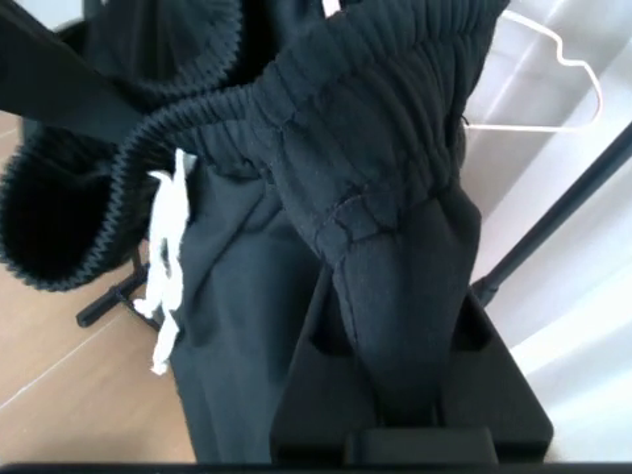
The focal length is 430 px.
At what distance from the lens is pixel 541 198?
710 millimetres

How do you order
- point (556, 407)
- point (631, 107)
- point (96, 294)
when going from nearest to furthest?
point (631, 107) → point (556, 407) → point (96, 294)

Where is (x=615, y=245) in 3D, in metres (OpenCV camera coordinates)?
(0.501, 0.014, 0.664)

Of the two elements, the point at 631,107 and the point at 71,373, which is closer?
the point at 631,107

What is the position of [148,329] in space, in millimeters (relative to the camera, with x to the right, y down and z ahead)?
(-490, 272, 1270)

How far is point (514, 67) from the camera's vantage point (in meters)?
0.616

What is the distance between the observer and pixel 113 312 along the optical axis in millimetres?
1279

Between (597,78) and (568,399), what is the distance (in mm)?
746

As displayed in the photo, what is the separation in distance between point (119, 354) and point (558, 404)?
116.3 cm

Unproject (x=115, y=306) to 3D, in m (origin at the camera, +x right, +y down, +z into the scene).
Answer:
(-0.592, 0.205, 1.290)

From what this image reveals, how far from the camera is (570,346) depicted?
2.793ft

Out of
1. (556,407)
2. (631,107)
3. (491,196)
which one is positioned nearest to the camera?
(631,107)

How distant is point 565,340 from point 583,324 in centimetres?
6.9

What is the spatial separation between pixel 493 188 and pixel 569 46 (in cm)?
27.1

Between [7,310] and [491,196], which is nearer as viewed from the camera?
[491,196]

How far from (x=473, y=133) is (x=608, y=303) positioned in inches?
15.82

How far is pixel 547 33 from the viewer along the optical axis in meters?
0.558

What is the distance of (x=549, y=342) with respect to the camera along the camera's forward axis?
0.878 meters

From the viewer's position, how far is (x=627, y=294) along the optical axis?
2.285 feet

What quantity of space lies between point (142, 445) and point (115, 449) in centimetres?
6.3

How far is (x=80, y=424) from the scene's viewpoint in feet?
3.581

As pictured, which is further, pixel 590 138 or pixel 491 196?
pixel 491 196

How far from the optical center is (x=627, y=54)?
1.679 ft
